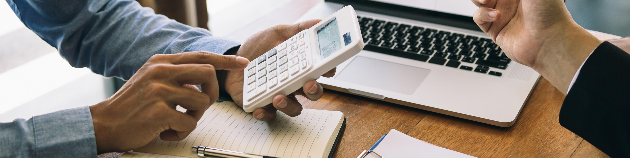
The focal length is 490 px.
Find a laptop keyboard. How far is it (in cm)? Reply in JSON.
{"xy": [433, 45], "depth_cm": 59.7}
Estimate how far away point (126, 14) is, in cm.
55.8
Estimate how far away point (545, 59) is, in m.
0.453
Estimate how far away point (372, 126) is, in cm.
46.2
